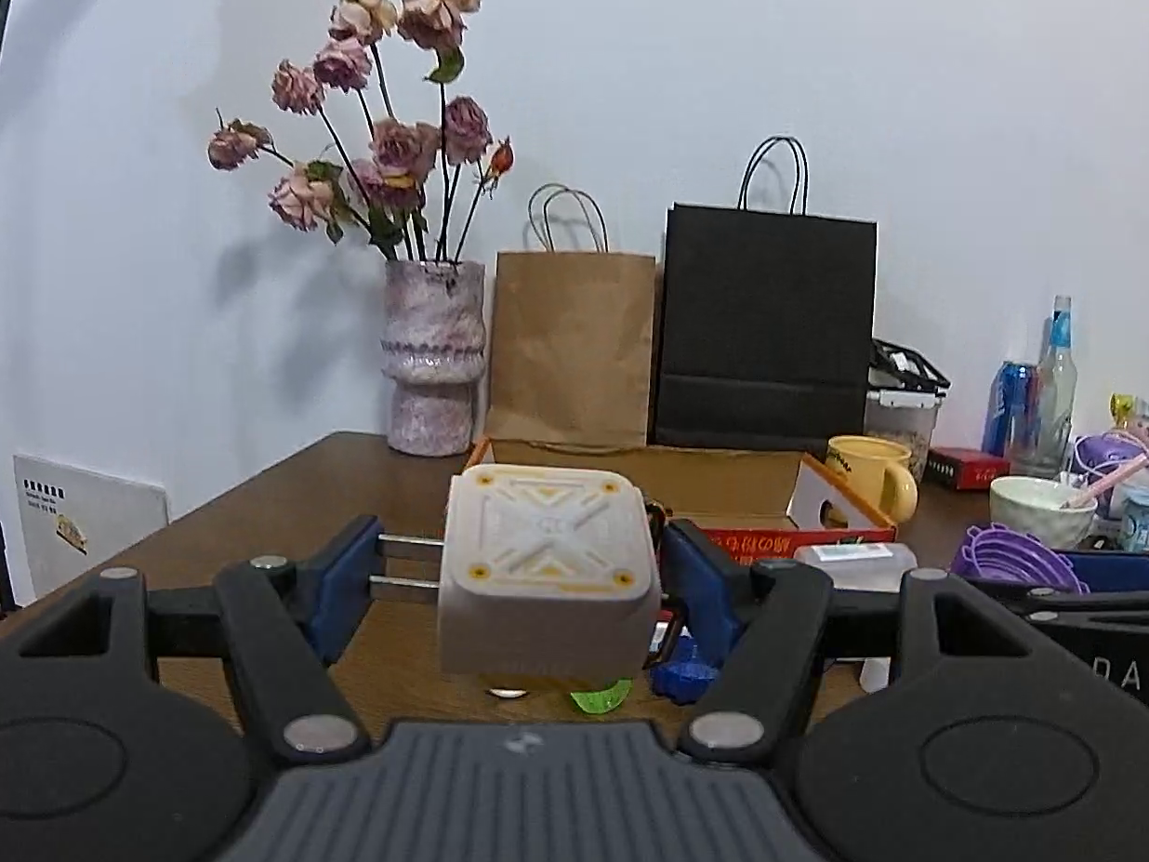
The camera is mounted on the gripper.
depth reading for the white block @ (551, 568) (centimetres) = 12.2
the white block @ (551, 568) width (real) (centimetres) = 3.9
